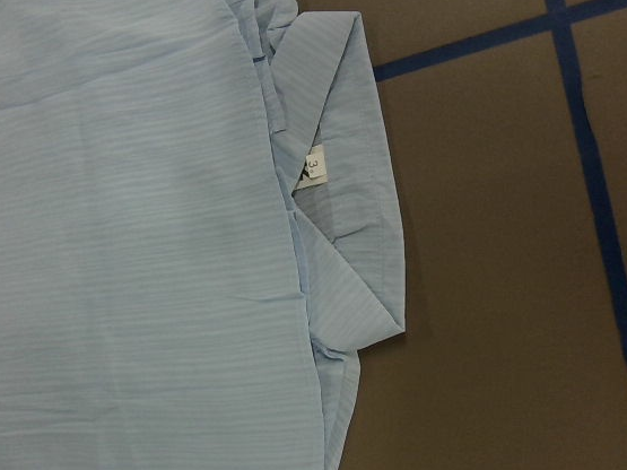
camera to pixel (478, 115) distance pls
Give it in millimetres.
~311 millimetres

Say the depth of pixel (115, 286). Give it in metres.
~0.378 metres

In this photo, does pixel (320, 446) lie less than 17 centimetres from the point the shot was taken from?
No

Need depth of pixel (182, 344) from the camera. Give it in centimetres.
~36.1 centimetres

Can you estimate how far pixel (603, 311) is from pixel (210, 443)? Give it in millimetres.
~257 millimetres

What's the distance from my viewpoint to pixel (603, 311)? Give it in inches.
~11.3 inches

